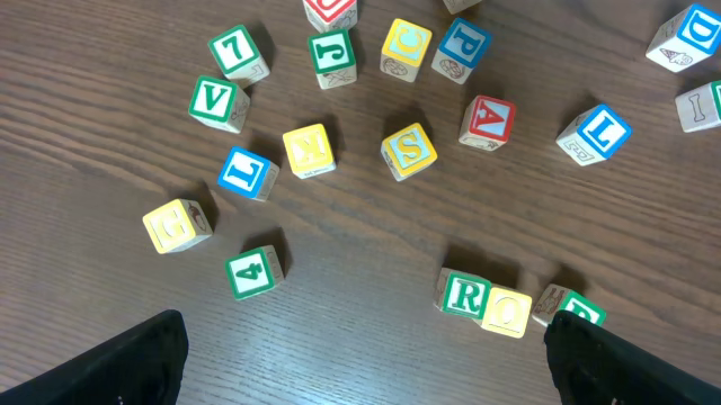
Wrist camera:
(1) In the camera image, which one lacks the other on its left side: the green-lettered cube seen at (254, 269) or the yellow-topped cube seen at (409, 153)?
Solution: the green-lettered cube
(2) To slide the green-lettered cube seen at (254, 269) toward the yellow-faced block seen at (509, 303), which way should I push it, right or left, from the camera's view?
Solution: right
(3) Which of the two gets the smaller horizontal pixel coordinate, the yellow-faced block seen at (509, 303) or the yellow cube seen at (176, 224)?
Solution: the yellow cube
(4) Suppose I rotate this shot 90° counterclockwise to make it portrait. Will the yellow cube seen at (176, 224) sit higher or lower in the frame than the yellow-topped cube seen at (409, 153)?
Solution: lower
